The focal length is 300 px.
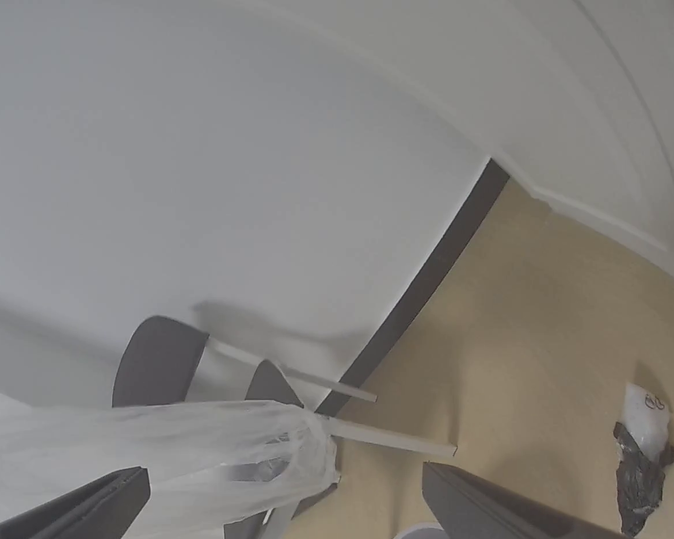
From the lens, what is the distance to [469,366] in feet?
2.33

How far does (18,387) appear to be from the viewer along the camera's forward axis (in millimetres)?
527

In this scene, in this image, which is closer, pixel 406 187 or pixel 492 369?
pixel 492 369

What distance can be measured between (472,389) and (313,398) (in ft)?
1.98

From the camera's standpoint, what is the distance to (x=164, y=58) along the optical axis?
551mm

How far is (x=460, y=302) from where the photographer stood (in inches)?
32.83

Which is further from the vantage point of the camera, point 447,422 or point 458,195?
point 458,195

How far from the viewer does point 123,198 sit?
648mm

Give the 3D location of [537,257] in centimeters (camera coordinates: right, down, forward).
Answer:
(48.2, -4.2, 67.0)

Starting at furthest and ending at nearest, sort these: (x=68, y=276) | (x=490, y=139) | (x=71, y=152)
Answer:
(x=68, y=276)
(x=71, y=152)
(x=490, y=139)

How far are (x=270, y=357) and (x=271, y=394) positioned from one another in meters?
0.36

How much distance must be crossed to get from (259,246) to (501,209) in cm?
68.8

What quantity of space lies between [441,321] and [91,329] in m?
1.11

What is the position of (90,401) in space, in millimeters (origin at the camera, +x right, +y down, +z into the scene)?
(-750, 383, 653)

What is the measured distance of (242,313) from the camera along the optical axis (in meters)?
0.85

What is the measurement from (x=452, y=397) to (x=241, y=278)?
650mm

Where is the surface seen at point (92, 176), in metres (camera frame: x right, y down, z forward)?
(-0.607, -0.268, 0.604)

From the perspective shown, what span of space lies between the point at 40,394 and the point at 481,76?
1.22 metres

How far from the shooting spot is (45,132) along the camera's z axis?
20.49 inches

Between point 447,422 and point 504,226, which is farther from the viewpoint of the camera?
point 504,226

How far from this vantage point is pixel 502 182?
834 millimetres

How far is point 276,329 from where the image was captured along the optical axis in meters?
0.89

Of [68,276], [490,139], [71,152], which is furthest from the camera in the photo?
[68,276]
